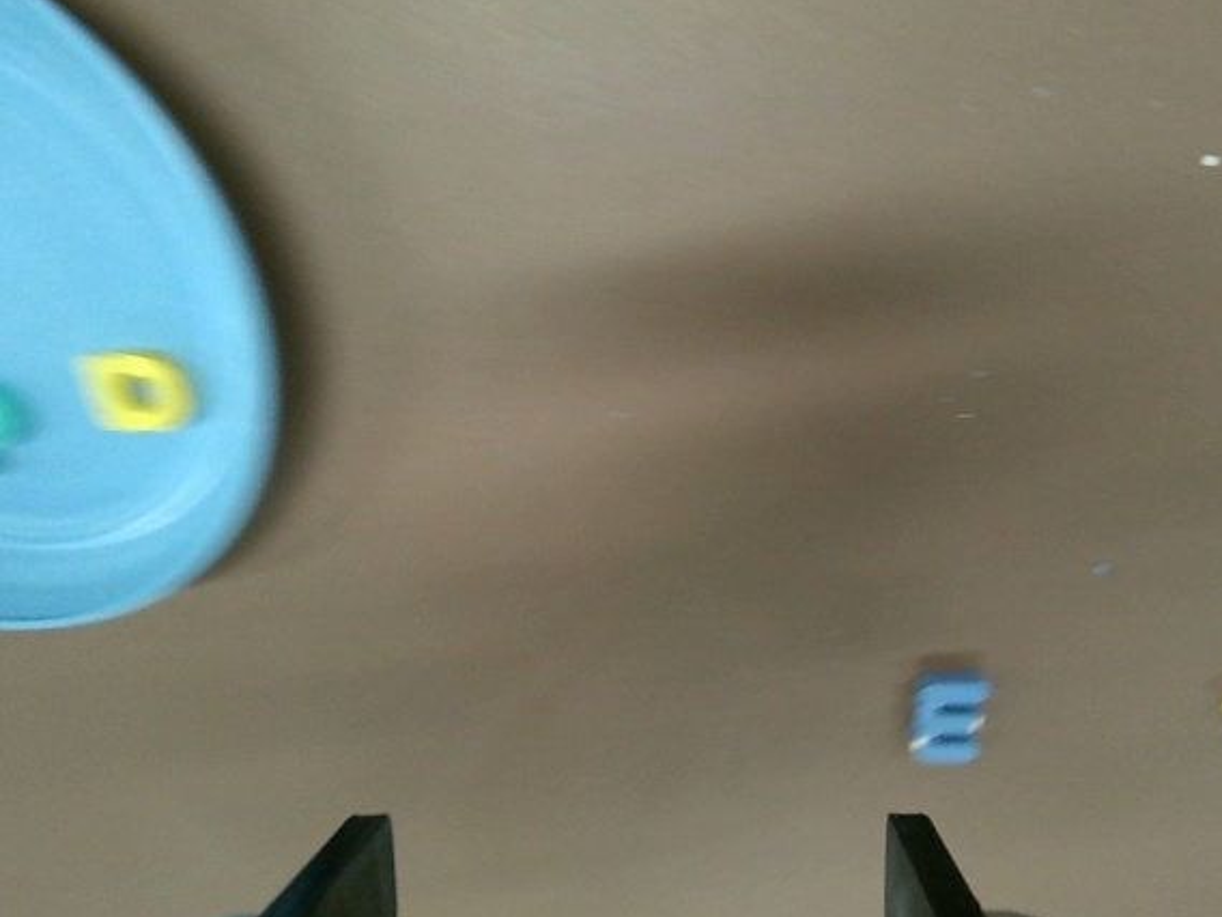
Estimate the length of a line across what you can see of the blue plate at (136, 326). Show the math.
Real size ~ 15.1 cm
Edges: (138, 85), (138, 605)
Size in pixels = 605 - 85 = 520 px
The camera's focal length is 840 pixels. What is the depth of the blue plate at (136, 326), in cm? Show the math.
Distance = focal length * real size / size in pixels = 840 * 15.1 / 520 = 24.4 cm
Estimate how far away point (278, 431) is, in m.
0.263
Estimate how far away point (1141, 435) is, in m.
0.265
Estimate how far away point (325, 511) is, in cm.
27.5
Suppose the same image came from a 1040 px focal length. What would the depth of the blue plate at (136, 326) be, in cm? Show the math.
Distance = focal length * real size / size in pixels = 1040 * 15.1 / 520 = 30.2 cm
